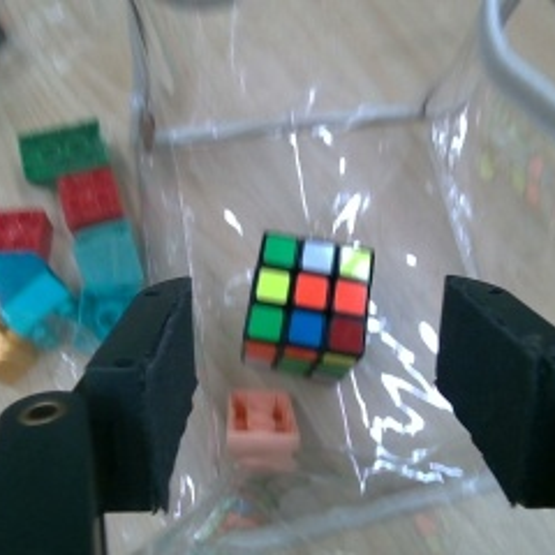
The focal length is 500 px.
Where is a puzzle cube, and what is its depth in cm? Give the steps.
Location: (311, 287)
Edges: (299, 373), (319, 240)
Size in the image = sqrt((319 - 299)^2 + (373 - 240)^2) = 134 px
Real size: about 6.9 cm
Distance from the camera = focal length * real size / size in the image = 500 * 6.9 / 134 = 25.7 cm
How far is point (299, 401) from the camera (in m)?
0.277
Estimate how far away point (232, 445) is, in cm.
23.0
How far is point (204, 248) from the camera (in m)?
0.305
